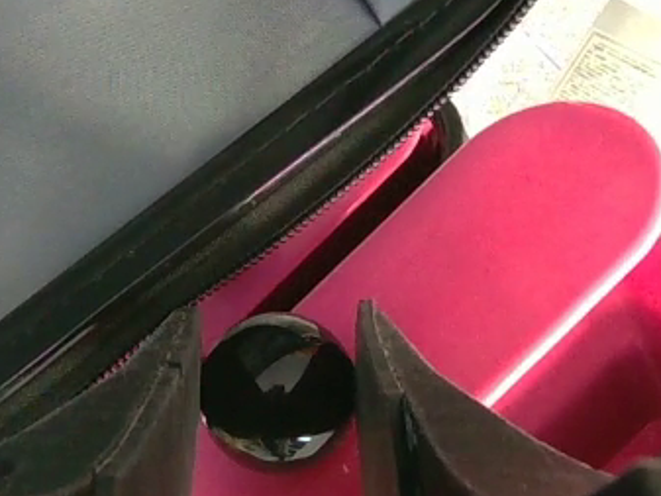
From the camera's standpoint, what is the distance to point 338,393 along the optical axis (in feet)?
0.468

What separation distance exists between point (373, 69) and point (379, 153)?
1.7 centimetres

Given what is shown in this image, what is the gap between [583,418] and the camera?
0.225 m

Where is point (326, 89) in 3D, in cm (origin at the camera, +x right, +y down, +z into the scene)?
(-0.1, -3.2, 15.3)

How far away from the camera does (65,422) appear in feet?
0.289

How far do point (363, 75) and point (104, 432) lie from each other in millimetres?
92

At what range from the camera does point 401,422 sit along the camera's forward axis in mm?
91

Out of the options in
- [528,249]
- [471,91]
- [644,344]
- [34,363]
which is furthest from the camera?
[471,91]

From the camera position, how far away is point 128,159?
0.156 m

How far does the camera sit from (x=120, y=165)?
15.6 cm

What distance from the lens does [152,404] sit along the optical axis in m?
0.094

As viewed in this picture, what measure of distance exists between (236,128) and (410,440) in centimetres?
8.7

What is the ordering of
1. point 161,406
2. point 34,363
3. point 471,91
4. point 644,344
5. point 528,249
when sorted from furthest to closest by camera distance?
point 471,91, point 644,344, point 528,249, point 34,363, point 161,406

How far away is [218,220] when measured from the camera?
14.6 centimetres

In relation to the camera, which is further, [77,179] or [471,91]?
[471,91]

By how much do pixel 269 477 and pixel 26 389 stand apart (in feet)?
0.169

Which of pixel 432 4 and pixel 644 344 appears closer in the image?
pixel 432 4

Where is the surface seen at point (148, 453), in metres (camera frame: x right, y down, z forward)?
(-0.020, 0.022, 0.082)

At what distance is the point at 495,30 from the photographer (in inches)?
5.92

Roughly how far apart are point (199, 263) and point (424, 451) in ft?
0.246

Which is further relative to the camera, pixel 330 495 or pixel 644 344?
pixel 644 344

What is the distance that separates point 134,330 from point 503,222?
0.082 metres

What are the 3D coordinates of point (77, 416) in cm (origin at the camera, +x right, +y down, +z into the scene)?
(-3.0, 2.0, 8.9)
